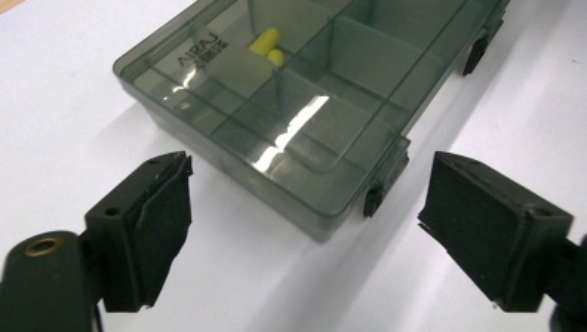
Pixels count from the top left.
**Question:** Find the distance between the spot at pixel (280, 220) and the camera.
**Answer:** 163 millimeters

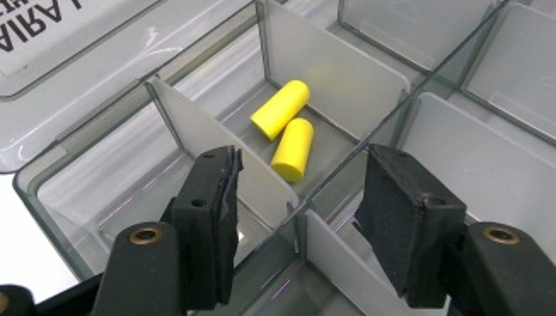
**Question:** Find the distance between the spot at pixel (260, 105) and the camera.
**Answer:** 159 millimeters

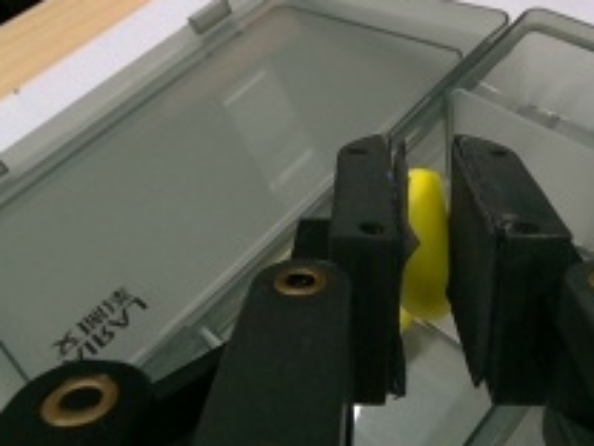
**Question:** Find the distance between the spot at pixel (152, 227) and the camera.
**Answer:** 225 millimeters

